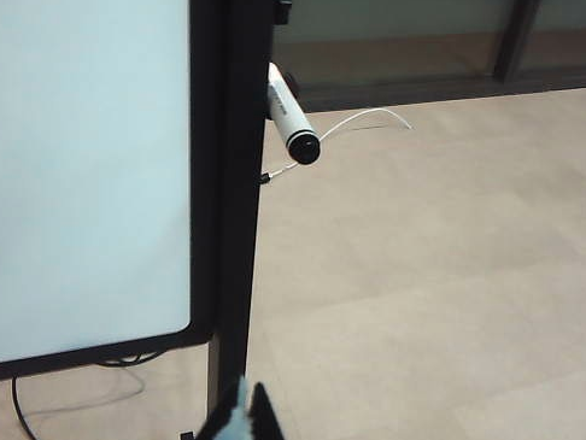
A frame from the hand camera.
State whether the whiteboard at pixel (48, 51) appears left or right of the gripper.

Left

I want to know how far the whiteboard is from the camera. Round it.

Roughly 24 cm

